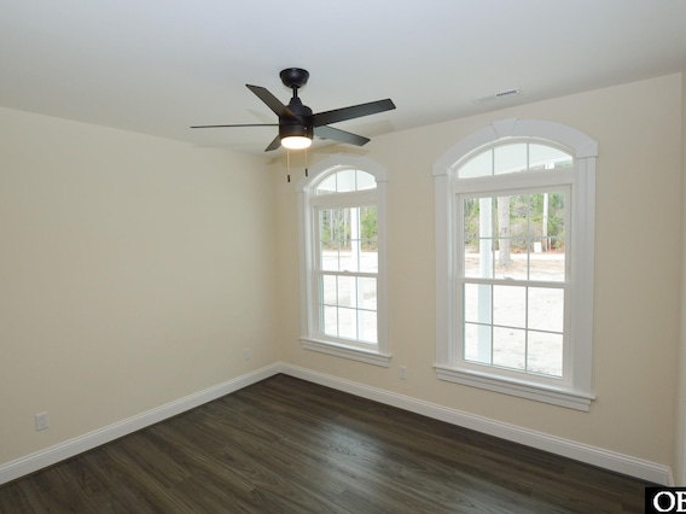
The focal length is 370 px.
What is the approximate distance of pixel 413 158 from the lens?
335 cm

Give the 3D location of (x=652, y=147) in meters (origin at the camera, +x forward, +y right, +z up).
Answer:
(2.34, 2.00, 0.70)

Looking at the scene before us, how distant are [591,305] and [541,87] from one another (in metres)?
1.55

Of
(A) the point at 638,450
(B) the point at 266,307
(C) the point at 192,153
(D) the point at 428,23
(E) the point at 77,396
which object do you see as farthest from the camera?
(B) the point at 266,307

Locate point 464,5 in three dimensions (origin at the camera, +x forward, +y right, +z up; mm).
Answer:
(1588, 527, 1092)

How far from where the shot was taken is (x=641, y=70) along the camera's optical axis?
2204mm

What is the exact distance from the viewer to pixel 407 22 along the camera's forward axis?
1.71 meters

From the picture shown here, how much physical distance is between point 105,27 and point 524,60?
217 centimetres

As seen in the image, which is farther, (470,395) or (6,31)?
(470,395)

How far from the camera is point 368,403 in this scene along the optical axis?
3.72m

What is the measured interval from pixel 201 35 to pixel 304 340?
3.27 metres

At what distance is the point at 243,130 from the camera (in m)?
3.29

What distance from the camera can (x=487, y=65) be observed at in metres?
2.15

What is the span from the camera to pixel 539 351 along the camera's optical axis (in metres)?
2.92

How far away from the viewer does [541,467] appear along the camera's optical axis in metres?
2.60

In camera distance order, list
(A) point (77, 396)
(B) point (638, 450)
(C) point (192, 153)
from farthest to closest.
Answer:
1. (C) point (192, 153)
2. (A) point (77, 396)
3. (B) point (638, 450)

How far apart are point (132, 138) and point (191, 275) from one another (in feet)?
4.50

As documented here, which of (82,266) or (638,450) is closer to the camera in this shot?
(638,450)

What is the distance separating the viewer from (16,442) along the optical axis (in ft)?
8.88

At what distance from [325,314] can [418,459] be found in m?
1.95

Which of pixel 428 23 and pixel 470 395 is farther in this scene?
pixel 470 395

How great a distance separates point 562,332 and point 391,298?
1.45m

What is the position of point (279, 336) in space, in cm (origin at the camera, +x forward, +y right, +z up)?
(463, -79, -99)
